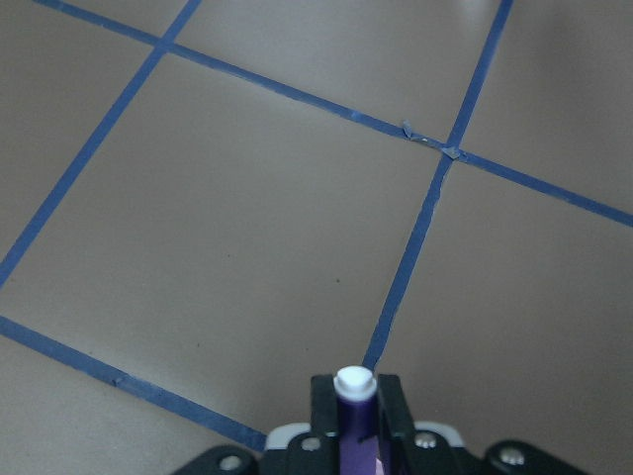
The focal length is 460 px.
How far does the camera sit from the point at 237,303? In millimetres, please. 301 millimetres
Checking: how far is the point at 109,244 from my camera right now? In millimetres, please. 311 millimetres
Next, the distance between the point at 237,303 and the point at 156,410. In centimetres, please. 7.9 centimetres
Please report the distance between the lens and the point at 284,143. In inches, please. 13.6 inches
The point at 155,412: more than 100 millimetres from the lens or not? yes
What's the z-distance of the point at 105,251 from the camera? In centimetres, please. 30.9 centimetres
